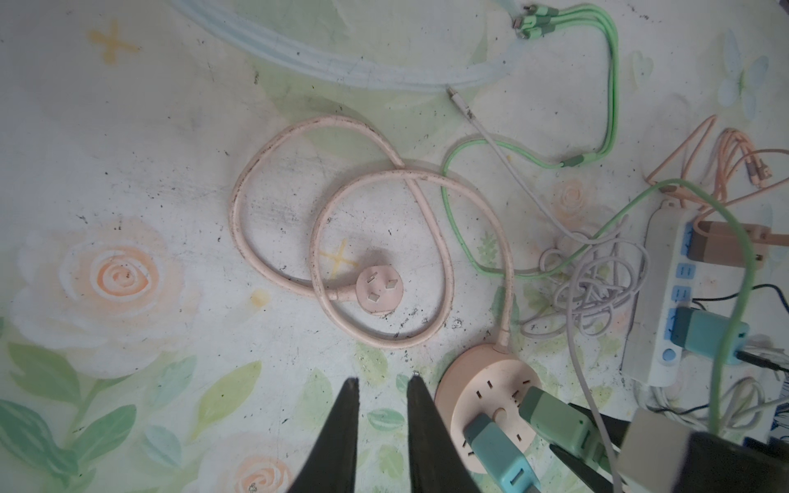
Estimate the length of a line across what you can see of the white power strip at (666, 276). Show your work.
Real size ≈ 18.7 cm
Edge pixels: (646, 384), (680, 208)
Size in pixels = √((680 - 646)² + (384 - 208)²) = 179 px
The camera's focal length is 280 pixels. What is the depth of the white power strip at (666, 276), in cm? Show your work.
Distance from the camera = focal length · real size / size in pixels = 280 · 18.7 / 179 = 29.3 cm
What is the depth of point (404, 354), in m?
0.25
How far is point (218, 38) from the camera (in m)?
0.18
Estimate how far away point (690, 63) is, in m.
0.32
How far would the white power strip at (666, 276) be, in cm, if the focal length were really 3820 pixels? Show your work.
Distance from the camera = focal length · real size / size in pixels = 3820 · 18.7 / 179 = 399.1 cm
